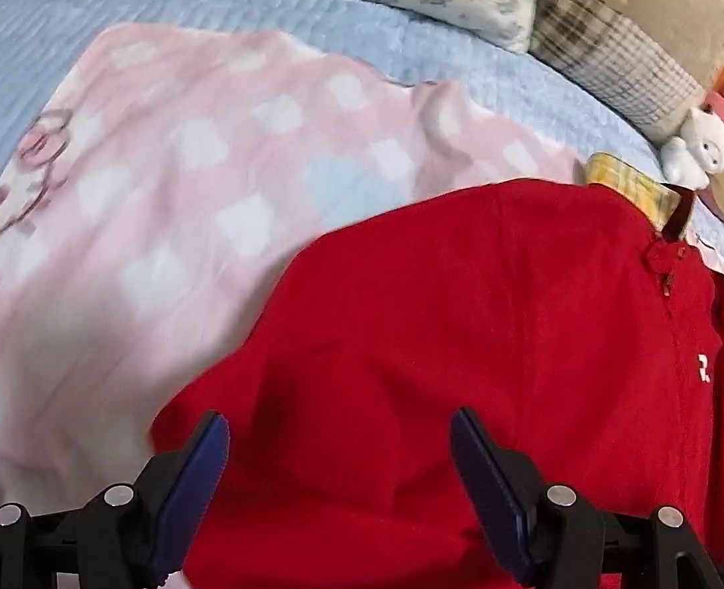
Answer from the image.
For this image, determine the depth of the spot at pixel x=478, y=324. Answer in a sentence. The distance from the camera to the spot at pixel x=478, y=324 is 23.8 centimeters.
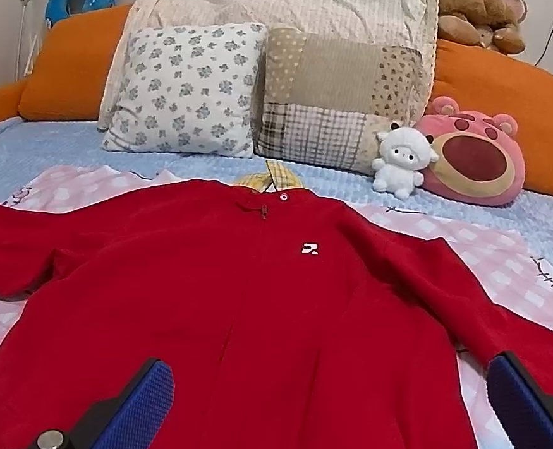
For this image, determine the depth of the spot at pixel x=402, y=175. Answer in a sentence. The distance from the camera to the spot at pixel x=402, y=175 is 90.3 centimeters.
